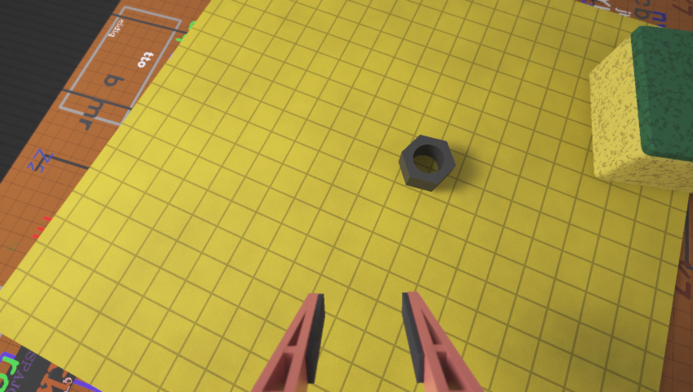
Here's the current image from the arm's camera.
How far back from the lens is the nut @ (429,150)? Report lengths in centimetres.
18.5
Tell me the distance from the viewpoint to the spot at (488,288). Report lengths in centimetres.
16.9
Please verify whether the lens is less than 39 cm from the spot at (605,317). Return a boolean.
true
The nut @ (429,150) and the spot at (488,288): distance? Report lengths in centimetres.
7.9
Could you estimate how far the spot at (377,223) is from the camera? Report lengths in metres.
0.180
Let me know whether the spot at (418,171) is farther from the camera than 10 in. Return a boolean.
false
